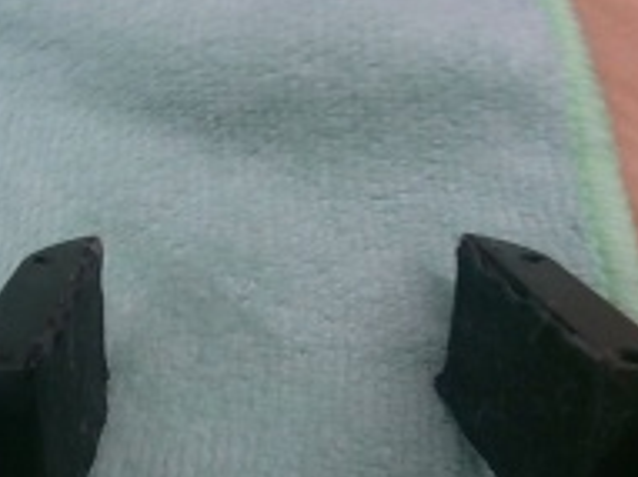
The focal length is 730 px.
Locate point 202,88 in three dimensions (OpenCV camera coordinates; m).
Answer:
(-0.022, -0.028, 0.133)

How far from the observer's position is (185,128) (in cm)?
12.5

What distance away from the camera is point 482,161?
0.393 feet

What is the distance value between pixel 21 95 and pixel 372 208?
7.2 centimetres

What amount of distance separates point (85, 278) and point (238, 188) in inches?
1.29

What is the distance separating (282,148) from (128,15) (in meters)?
0.047

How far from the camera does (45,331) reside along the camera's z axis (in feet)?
0.229

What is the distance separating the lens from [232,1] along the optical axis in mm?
143

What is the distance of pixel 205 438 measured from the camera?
90mm

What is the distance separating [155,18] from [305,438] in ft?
0.296

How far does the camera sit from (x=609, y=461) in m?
0.071

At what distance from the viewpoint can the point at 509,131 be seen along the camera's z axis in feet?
0.435

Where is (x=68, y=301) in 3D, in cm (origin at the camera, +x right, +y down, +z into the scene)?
(-2.8, 0.7, 7.8)

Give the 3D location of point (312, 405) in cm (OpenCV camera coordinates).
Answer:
(-0.1, 2.1, 9.3)

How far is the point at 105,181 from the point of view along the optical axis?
0.111 meters

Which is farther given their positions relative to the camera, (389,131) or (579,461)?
(389,131)

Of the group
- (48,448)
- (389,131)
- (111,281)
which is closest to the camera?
(48,448)

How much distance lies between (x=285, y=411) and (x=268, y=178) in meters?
0.037

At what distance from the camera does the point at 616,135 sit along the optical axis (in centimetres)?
13.3

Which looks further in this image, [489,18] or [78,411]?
[489,18]

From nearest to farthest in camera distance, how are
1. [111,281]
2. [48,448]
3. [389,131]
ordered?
[48,448]
[111,281]
[389,131]

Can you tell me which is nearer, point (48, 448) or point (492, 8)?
point (48, 448)

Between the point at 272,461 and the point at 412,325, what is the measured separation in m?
0.026
